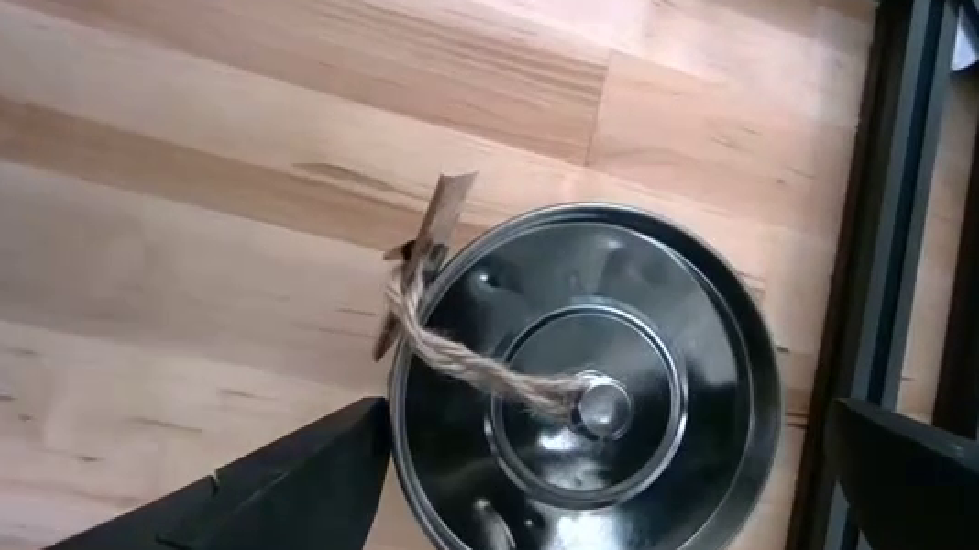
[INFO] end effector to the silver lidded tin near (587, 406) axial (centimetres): 0.8
